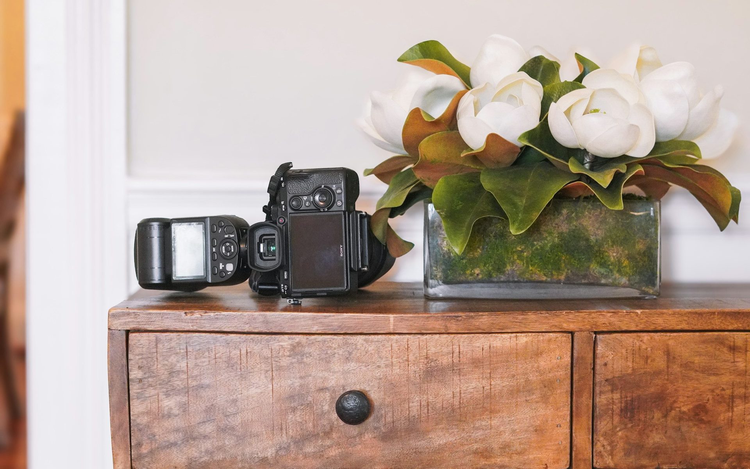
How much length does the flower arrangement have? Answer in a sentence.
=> That's around 35.2 centimeters.
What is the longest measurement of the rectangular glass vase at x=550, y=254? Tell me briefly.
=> 23.6 centimeters end to end.
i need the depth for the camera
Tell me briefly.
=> 67.9 centimeters or so.
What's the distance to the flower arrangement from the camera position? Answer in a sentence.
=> It's 64.7 centimeters away.
